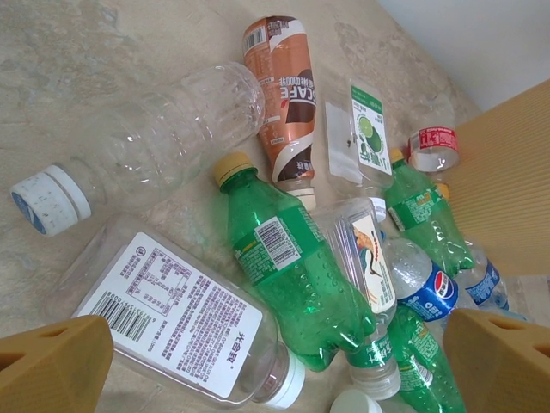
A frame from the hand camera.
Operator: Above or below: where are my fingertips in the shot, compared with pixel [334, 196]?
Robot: below
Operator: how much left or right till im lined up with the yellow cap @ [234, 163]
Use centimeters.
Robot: left by 3.0 cm
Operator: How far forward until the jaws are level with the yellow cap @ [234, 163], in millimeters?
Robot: 167 mm
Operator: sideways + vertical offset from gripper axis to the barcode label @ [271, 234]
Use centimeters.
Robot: left by 0.1 cm, down by 4.0 cm
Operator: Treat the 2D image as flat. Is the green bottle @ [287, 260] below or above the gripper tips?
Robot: above
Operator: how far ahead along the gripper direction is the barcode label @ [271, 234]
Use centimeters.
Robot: 11.7 cm
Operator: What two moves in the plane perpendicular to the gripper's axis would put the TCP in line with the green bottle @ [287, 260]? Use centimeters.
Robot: right by 0.8 cm, down by 5.3 cm
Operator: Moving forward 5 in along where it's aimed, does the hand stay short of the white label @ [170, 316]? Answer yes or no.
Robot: no
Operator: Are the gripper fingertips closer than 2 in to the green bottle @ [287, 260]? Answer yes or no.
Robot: no
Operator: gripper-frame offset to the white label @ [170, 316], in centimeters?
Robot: left by 5.6 cm, down by 6.1 cm, forward by 6.6 cm
